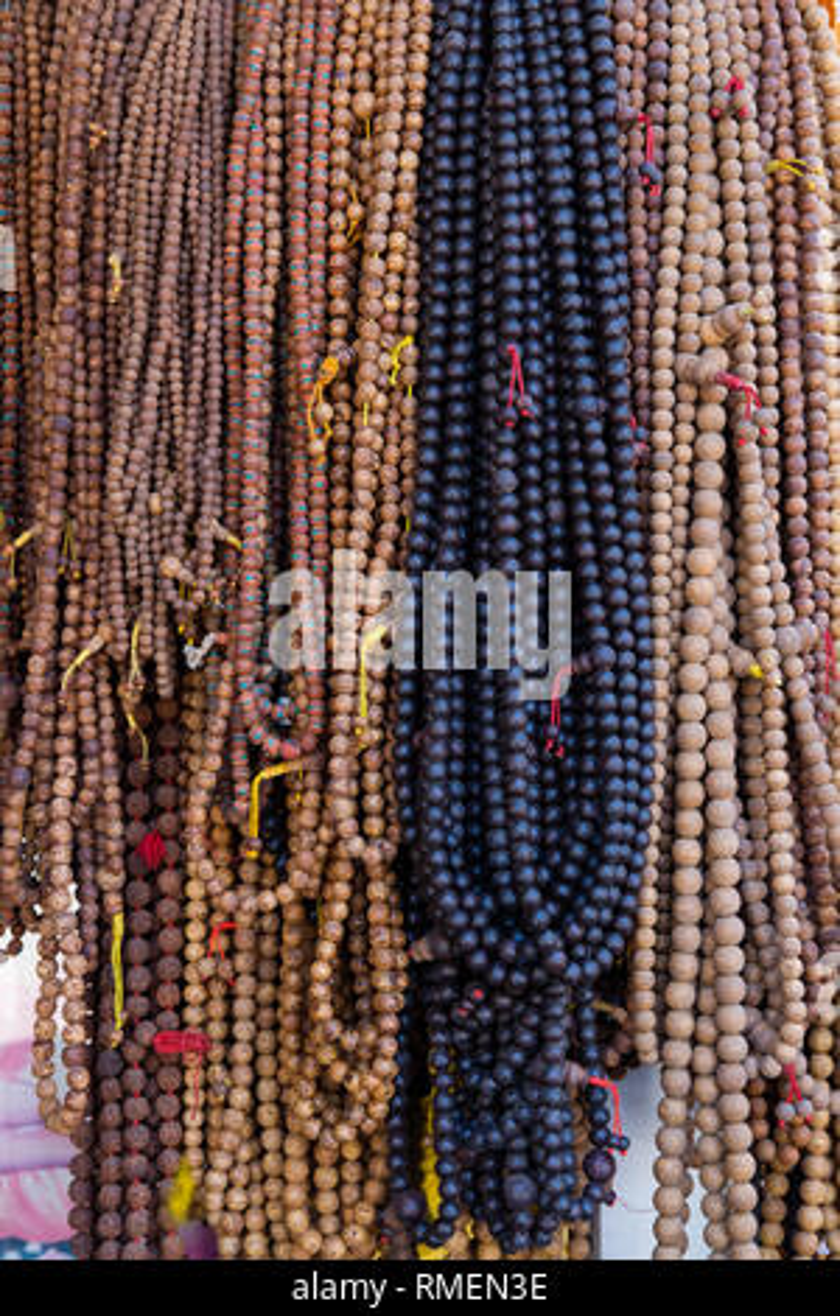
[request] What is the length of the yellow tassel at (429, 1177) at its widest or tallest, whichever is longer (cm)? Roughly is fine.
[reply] 7
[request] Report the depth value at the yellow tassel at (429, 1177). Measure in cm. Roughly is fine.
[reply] 72
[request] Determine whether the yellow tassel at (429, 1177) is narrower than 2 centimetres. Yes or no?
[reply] Yes.
